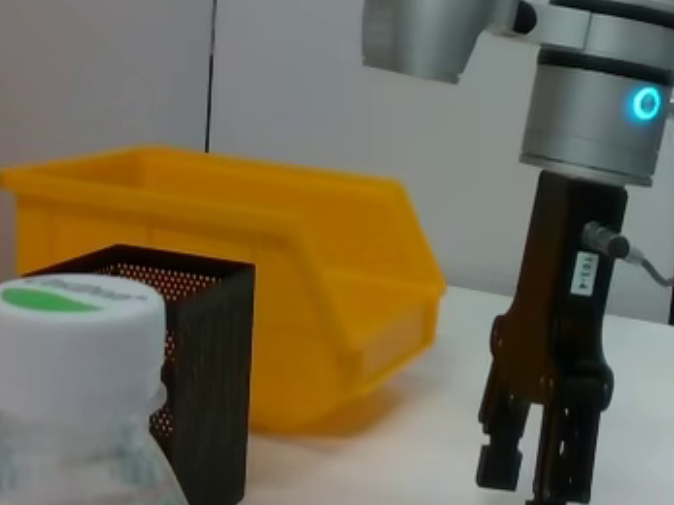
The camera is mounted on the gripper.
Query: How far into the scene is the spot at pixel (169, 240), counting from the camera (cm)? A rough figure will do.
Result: 61
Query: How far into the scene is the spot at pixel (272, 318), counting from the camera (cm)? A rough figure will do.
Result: 59
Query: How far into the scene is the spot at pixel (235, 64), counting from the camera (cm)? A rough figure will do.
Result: 97
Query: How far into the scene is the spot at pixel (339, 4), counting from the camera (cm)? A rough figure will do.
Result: 93
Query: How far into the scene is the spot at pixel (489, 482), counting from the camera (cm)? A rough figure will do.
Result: 53
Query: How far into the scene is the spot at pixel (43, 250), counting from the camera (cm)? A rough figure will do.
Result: 64
